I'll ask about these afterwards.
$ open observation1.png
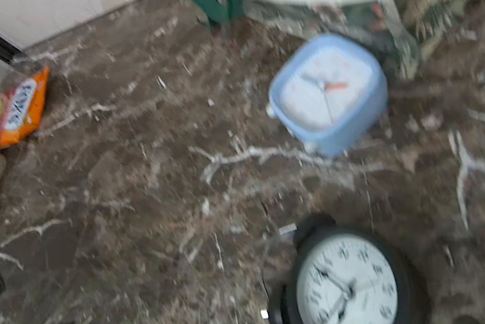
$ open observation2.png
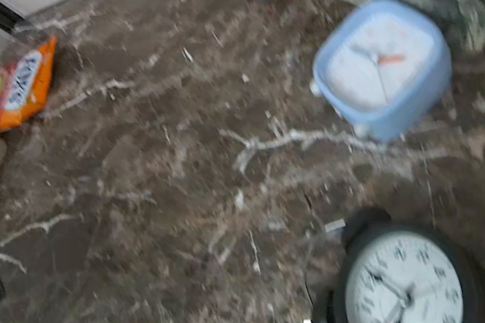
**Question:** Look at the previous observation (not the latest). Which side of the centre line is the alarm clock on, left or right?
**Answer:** right

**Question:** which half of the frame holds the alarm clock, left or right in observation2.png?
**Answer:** right

